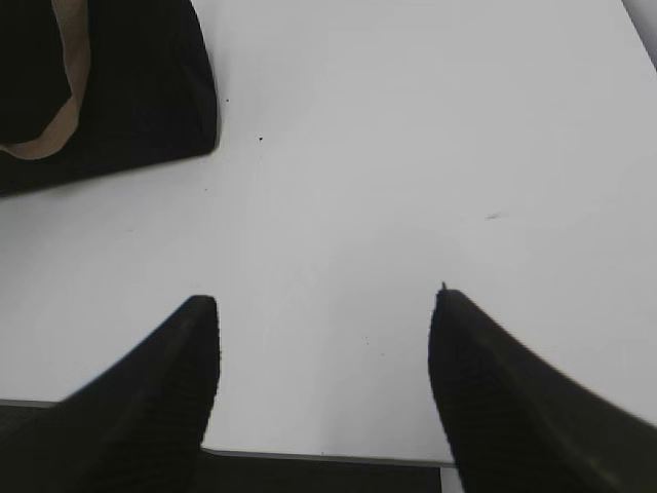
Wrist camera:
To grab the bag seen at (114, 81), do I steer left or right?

left

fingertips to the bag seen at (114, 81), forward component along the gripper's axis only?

roughly 319 millimetres

